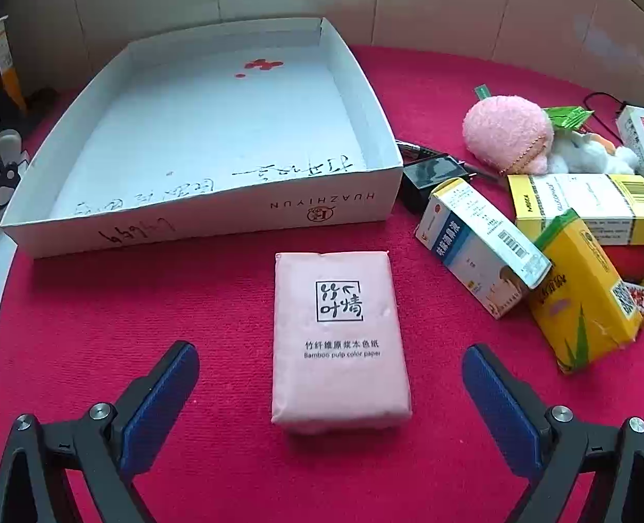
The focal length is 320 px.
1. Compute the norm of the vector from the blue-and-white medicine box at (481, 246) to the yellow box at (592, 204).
9.2 cm.
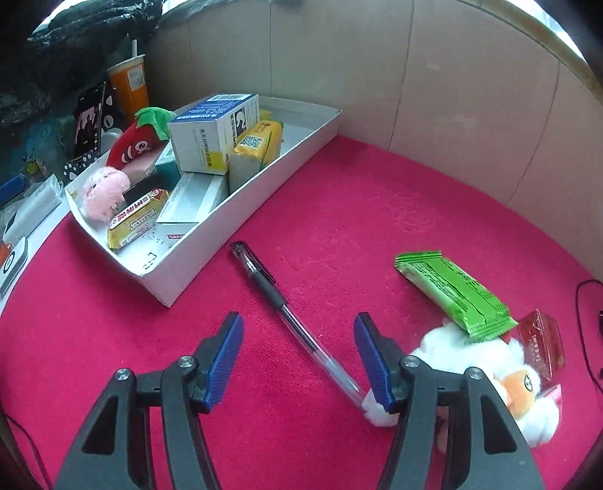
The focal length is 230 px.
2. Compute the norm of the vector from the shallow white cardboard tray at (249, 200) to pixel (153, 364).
13.8 cm.
